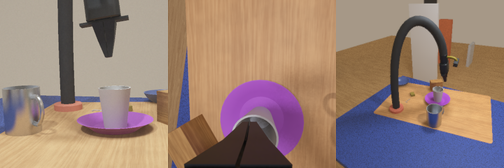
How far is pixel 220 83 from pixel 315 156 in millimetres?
263

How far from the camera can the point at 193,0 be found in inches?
11.67

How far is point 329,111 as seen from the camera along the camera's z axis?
27.3 centimetres

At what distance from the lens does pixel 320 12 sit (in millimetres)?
258

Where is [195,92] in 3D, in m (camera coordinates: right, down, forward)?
(-0.132, 0.019, 0.317)

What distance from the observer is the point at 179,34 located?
3.796ft

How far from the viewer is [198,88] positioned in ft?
1.033

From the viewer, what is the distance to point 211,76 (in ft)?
1.007

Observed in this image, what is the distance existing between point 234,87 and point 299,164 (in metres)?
0.222

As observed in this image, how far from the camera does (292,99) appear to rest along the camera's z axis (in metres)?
0.262

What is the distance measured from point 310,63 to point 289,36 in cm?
6.9

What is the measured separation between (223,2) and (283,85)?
0.707ft

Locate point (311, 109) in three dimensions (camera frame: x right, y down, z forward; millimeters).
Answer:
(124, 55, 279)

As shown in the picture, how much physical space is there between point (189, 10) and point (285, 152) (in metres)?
0.368

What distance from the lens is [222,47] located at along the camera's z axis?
29.6 cm

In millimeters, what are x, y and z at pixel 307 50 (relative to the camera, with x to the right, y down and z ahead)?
(111, -68, 269)

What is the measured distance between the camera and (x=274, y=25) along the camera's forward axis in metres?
0.274
